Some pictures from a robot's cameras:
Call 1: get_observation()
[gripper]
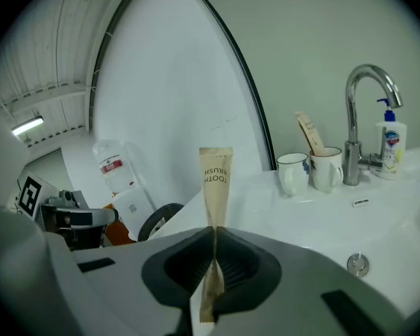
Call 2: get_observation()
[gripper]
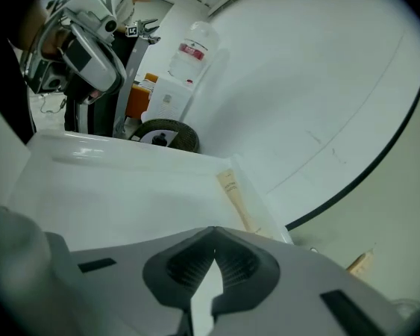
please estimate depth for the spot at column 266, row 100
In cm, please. 30.9 centimeters.
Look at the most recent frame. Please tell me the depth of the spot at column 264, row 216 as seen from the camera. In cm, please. Somewhere near 24.2 centimeters.
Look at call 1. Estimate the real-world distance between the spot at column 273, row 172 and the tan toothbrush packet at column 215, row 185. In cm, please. I'd say 28.4 centimeters.
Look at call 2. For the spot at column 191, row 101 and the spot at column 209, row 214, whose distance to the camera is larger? The spot at column 191, row 101 is the farther one.
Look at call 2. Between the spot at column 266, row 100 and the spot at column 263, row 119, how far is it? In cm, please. I'd say 7.2 centimeters.
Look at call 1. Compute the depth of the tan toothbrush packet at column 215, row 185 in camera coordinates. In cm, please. Roughly 12.7 centimeters from the viewpoint.
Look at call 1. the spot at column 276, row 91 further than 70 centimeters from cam no
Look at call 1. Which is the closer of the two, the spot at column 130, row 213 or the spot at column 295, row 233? That's the spot at column 295, row 233.
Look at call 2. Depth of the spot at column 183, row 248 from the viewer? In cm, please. Roughly 7.0 centimeters from the viewpoint.
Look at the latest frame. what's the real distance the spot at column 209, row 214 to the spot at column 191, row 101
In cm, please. About 90.2 centimeters, straight-line.
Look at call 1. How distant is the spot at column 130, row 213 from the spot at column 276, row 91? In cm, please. About 121.5 centimeters apart.
